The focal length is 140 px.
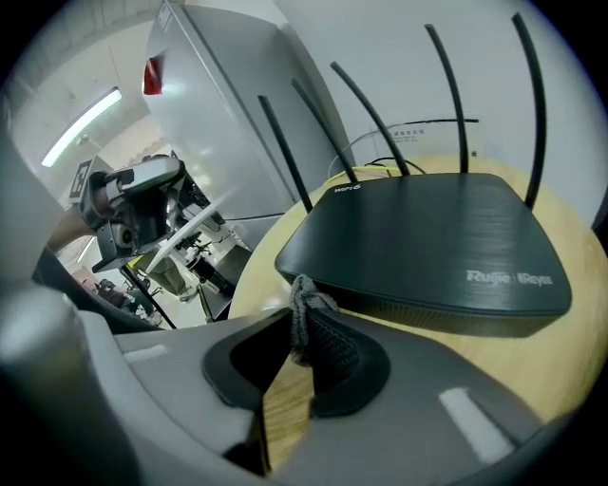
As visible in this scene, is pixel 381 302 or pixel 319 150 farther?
pixel 319 150

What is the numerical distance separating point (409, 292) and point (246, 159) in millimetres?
414

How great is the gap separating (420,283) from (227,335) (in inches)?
4.15

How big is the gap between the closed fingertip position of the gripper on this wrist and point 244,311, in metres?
0.094

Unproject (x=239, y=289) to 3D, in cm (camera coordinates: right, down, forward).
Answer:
(-9.6, 7.6, 20.0)

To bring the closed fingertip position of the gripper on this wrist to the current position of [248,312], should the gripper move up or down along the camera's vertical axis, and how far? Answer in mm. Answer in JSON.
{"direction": "down", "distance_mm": 37}

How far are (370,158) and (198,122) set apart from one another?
557mm

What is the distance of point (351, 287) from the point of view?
0.086 metres

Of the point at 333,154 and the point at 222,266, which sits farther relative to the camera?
the point at 222,266

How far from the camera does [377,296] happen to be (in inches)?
2.95

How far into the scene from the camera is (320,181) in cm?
54.5

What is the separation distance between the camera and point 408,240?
0.287 feet

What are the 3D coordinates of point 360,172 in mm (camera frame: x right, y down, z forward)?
(138, -161, 313)

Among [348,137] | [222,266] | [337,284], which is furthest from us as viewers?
[222,266]

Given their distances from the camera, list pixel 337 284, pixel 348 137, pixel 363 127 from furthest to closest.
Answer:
pixel 348 137, pixel 363 127, pixel 337 284

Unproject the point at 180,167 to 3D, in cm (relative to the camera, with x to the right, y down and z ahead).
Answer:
(-14.1, -8.2, 12.4)

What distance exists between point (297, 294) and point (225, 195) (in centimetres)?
54.8

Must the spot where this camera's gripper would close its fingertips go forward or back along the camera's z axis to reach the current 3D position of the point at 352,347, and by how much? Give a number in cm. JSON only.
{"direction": "back", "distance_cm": 5.1}

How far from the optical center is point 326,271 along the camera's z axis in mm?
104

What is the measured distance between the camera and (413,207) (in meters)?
0.107

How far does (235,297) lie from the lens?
0.190 m

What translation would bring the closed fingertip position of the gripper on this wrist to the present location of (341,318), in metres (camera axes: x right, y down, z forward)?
(0.031, -0.003, -0.025)

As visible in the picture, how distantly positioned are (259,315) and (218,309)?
22.79 inches

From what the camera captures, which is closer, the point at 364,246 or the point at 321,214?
the point at 364,246

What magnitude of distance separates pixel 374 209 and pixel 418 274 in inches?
3.19

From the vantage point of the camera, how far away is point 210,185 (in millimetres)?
523

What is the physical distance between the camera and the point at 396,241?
93 mm
